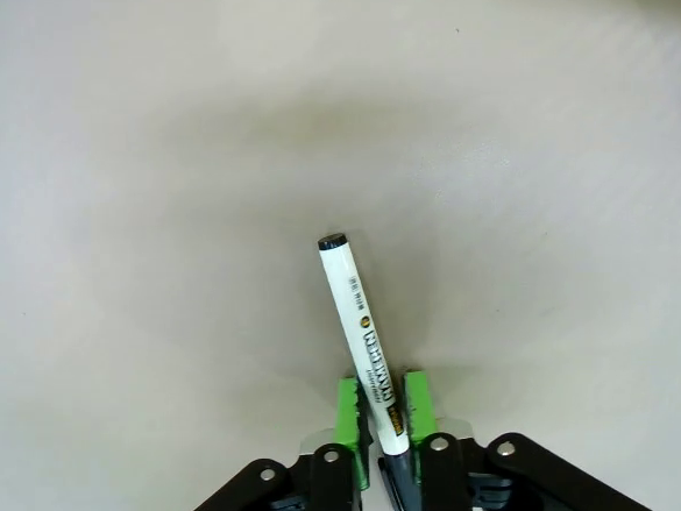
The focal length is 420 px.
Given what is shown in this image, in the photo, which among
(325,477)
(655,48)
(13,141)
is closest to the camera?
(325,477)

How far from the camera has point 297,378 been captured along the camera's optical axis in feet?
0.50

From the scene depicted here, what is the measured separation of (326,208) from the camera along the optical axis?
0.446 feet

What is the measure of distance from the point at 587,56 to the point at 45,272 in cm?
22.6

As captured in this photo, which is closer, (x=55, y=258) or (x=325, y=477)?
(x=325, y=477)

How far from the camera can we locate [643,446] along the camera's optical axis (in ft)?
0.52

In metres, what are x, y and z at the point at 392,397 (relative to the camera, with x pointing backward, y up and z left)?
(-0.147, -0.052, -0.019)

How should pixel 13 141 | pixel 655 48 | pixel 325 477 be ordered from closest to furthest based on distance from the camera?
1. pixel 325 477
2. pixel 655 48
3. pixel 13 141

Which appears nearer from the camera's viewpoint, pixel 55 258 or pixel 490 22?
pixel 490 22

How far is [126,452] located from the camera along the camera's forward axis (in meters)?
0.17

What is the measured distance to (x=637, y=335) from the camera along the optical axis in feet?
0.46

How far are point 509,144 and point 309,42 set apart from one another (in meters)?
0.07

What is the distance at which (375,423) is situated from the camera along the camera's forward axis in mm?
150

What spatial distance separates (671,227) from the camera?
128mm

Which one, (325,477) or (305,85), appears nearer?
(325,477)

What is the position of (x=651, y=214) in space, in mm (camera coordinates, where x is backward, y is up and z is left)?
(-128, 16, -117)

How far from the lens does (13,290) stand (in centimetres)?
15.4

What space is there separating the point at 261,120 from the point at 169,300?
74 mm

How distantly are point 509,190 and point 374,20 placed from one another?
70mm

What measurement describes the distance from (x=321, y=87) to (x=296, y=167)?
0.088ft

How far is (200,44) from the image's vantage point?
0.12 m

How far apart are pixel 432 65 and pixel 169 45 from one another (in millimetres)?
88

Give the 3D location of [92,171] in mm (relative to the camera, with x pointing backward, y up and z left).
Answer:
(-137, 32, 93)
